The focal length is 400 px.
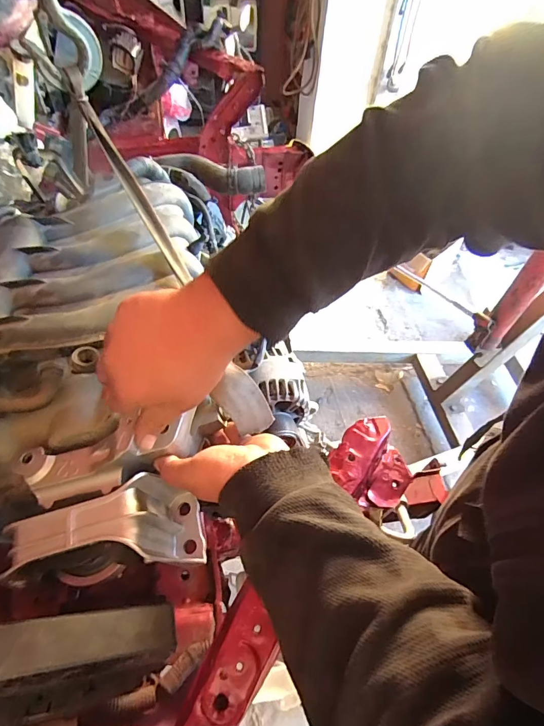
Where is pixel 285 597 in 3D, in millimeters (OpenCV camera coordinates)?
(11, 176, 289)

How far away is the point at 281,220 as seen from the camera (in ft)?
1.005

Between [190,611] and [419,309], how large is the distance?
1793mm

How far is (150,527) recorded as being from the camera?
0.402m

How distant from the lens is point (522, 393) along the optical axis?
10.63 inches

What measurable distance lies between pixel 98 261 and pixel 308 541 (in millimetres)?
389

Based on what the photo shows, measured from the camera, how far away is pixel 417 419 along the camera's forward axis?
160.6cm

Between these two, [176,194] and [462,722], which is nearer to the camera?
[462,722]

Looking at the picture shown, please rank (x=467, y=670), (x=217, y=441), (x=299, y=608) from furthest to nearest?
(x=217, y=441) → (x=299, y=608) → (x=467, y=670)

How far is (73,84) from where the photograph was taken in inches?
19.34

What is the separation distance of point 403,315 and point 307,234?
5.689 feet

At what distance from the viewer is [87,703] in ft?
1.007

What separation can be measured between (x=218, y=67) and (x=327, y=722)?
44.34 inches

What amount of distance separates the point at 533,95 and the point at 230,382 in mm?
322

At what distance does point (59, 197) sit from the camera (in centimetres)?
58.0

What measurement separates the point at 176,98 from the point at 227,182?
6.134ft

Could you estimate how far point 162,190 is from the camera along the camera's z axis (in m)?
0.604

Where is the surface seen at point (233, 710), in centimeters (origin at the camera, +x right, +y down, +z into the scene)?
(-3.0, 27.2, 29.4)

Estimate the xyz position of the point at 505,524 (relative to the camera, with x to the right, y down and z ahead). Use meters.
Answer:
(0.121, 0.084, 0.202)

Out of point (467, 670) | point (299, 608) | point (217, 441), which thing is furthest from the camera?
point (217, 441)

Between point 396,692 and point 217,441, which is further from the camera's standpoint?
point 217,441

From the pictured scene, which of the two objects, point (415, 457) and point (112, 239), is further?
point (415, 457)

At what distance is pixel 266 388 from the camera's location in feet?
1.758
